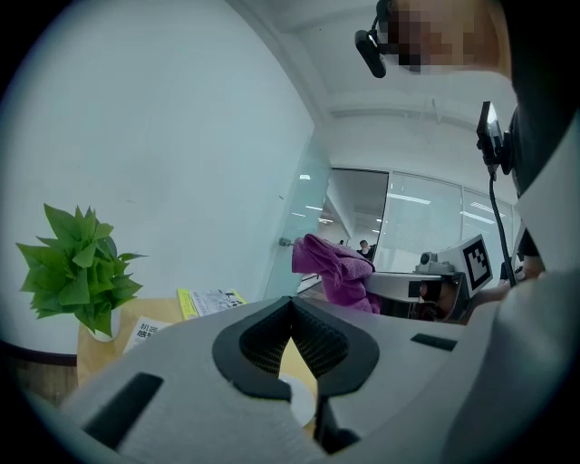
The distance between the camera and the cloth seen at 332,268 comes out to fourteen centimetres.
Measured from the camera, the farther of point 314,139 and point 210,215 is point 314,139.
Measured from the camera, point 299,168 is one hundred forty-seven centimetres away.
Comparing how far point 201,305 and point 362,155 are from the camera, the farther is point 362,155.
